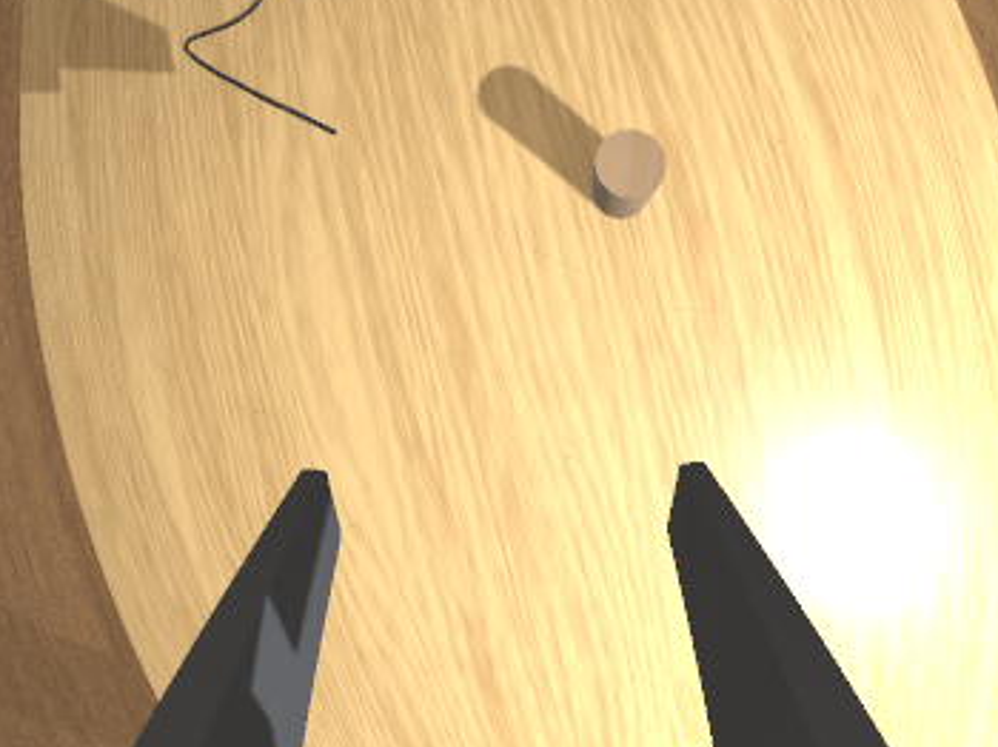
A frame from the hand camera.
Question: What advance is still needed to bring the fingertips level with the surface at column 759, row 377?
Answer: 7.6 inches

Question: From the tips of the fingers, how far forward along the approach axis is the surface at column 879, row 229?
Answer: 8.6 inches

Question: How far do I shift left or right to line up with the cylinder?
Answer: Right: 2.2 inches

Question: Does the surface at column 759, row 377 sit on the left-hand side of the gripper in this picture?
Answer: No

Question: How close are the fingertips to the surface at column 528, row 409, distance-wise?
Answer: 9.3 inches

